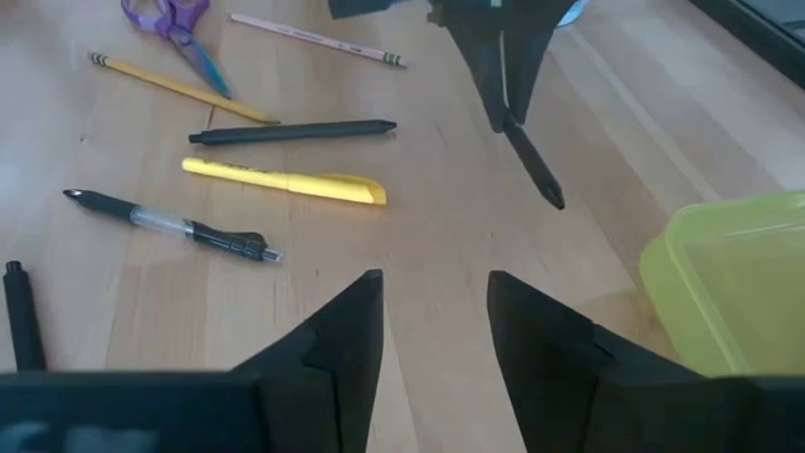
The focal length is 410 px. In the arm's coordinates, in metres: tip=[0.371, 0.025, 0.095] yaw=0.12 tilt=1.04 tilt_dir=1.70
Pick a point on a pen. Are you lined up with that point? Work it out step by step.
Pen: pixel (244, 244)
Spot straight below the gripper: (425, 401)
Offset right in the picture: about -0.099 m
Offset up in the picture: about 0.079 m
Picture right, in the arm's axes = (cos(yaw), sin(yaw)) = (cos(0.12), sin(0.12)) = (0.993, 0.120)
Picture up, in the arm's axes = (-sin(yaw), cos(yaw)) = (-0.120, 0.993)
Move = offset right * picture right + offset up * picture up = -0.099 * (0.993, 0.120) + 0.079 * (-0.120, 0.993) = (-0.108, 0.067) m
Goal = tip + move = (0.371, 0.025) + (-0.108, 0.067) = (0.263, 0.092) m
Distance to move = sqrt((-0.108)^2 + 0.067^2) = 0.127 m
Lined up (within 0.02 m)? 0.127 >= 0.02, so no
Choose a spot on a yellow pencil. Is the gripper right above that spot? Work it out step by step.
Yellow pencil: pixel (102, 61)
Spot straight below the gripper: (425, 401)
Offset right in the picture: about -0.259 m
Offset up in the picture: about 0.259 m
Picture right, in the arm's axes = (cos(yaw), sin(yaw)) = (cos(0.12), sin(0.12)) = (0.993, 0.120)
Picture up, in the arm's axes = (-sin(yaw), cos(yaw)) = (-0.120, 0.993)
Move = offset right * picture right + offset up * picture up = -0.259 * (0.993, 0.120) + 0.259 * (-0.120, 0.993) = (-0.288, 0.226) m
Goal = tip + move = (0.371, 0.025) + (-0.288, 0.226) = (0.083, 0.251) m
Distance to move = sqrt((-0.288)^2 + 0.226^2) = 0.366 m
Lined up (within 0.02 m)? 0.366 >= 0.02, so no
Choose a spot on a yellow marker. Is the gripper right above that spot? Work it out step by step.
Yellow marker: pixel (333, 186)
Spot straight below the gripper: (425, 401)
Offset right in the picture: about -0.053 m
Offset up in the picture: about 0.121 m
Picture right, in the arm's axes = (cos(yaw), sin(yaw)) = (cos(0.12), sin(0.12)) = (0.993, 0.120)
Picture up, in the arm's axes = (-sin(yaw), cos(yaw)) = (-0.120, 0.993)
Move = offset right * picture right + offset up * picture up = -0.053 * (0.993, 0.120) + 0.121 * (-0.120, 0.993) = (-0.067, 0.114) m
Goal = tip + move = (0.371, 0.025) + (-0.067, 0.114) = (0.304, 0.139) m
Distance to move = sqrt((-0.067)^2 + 0.114^2) = 0.132 m
Lined up (within 0.02 m)? 0.132 >= 0.02, so no
